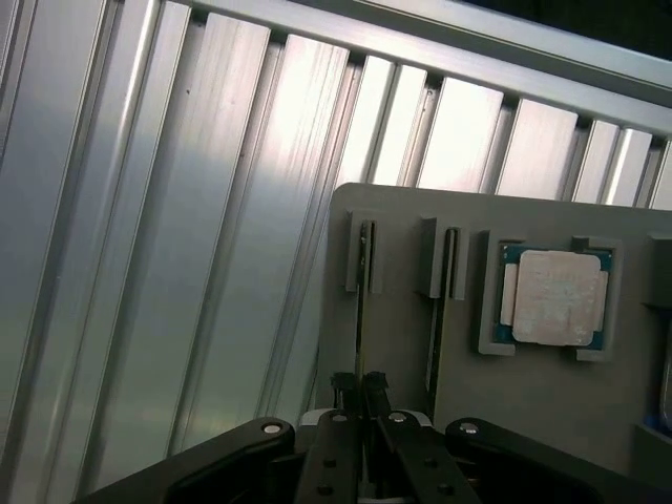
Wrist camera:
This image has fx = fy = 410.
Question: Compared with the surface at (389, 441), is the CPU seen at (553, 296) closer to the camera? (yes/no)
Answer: no

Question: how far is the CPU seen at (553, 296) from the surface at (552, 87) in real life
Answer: 10.6 centimetres

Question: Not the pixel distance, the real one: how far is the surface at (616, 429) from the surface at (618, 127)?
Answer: 15.4 centimetres

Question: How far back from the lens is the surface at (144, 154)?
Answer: 20.2 centimetres

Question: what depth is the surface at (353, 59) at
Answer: 20.7 centimetres

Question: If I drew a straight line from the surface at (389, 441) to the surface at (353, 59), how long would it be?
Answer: 18.1 centimetres

